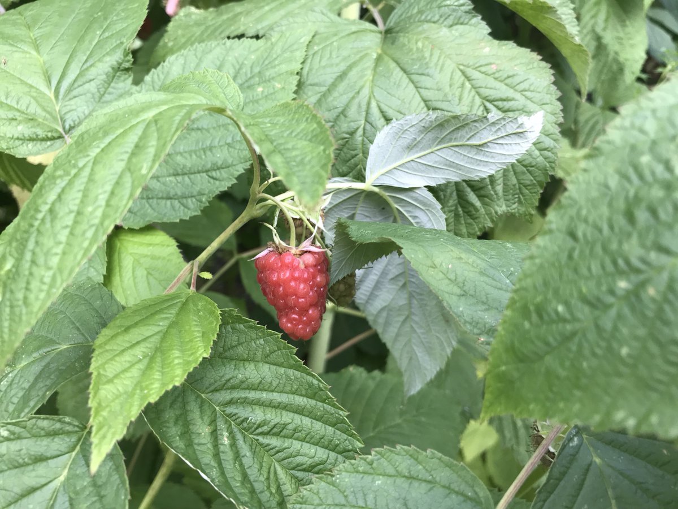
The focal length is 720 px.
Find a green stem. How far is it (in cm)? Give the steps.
Location: (235, 224)
Opposite edges: (170, 292), (258, 157)
Apparent size = sqrt((258 - 170)^2 + (292 - 157)^2) = 161 px
True size: about 4.0 cm
Depth = focal length * true size / apparent size = 720 * 4.0 / 161 = 17.9 cm
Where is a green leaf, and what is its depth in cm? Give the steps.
Location: (448, 267)
Opposite edges: (339, 221), (508, 292)
Apparent size = sqrt((508 - 339)^2 + (292 - 221)^2) = 183 px
True size: about 4.2 cm
Depth = focal length * true size / apparent size = 720 * 4.2 / 183 = 16.5 cm
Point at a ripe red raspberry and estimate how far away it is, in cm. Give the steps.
Location: (295, 288)
Opposite edges: (285, 251), (309, 339)
Apparent size = sqrt((309 - 285)^2 + (339 - 251)^2) = 91 px
True size: about 2.3 cm
Depth = focal length * true size / apparent size = 720 * 2.3 / 91 = 18.2 cm
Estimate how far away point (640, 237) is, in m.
0.110
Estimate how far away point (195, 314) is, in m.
0.172
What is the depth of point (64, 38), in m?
0.222
